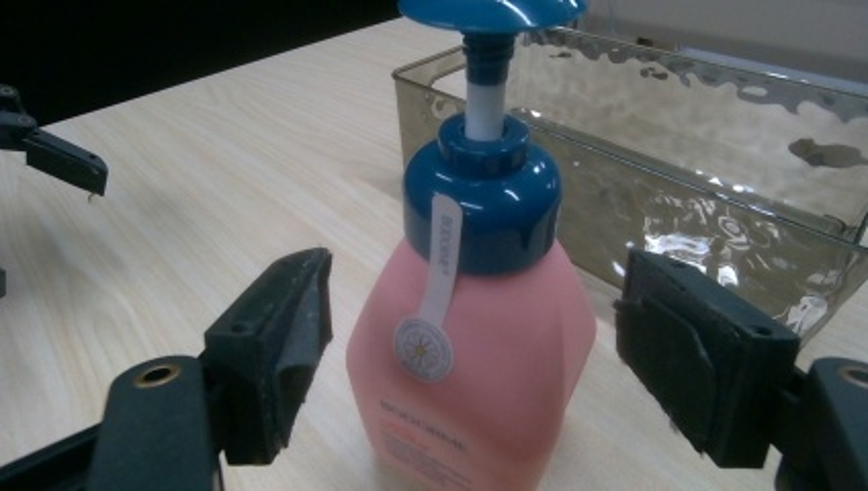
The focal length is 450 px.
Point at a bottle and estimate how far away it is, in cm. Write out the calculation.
Pixel: (471, 340)
Edge pixels: (406, 234), (585, 293)
Span in pixels = √((585 − 406)² + (293 − 234)²) = 188 px
Physical span ≈ 4.5 cm
Distance = focal length × physical span / span in pixels = 450 × 4.5 / 188 = 10.8 cm
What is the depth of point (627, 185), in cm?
20.4
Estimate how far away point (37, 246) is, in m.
0.288
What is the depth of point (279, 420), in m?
0.073
